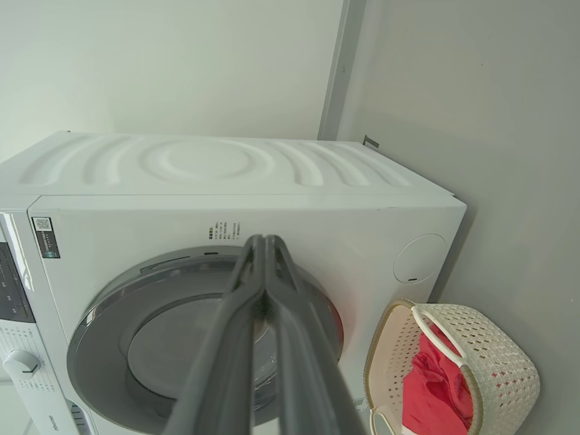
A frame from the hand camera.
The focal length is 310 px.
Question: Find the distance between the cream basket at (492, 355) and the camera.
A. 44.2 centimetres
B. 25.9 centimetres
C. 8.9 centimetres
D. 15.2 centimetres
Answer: A

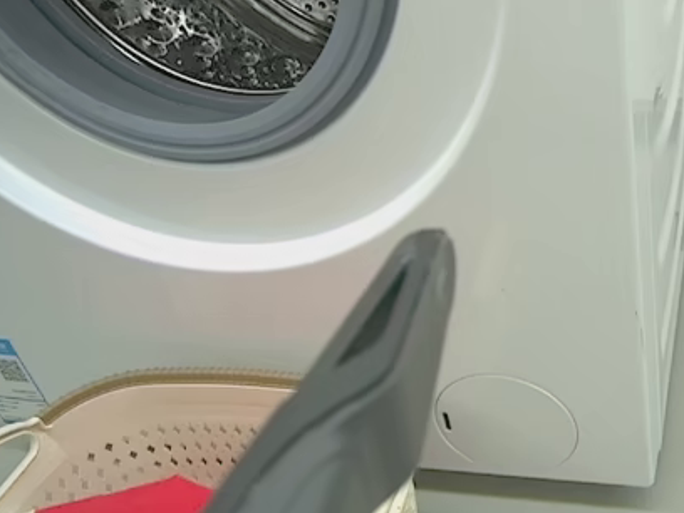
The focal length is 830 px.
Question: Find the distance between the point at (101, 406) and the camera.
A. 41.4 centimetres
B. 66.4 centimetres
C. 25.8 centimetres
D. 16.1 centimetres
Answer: B

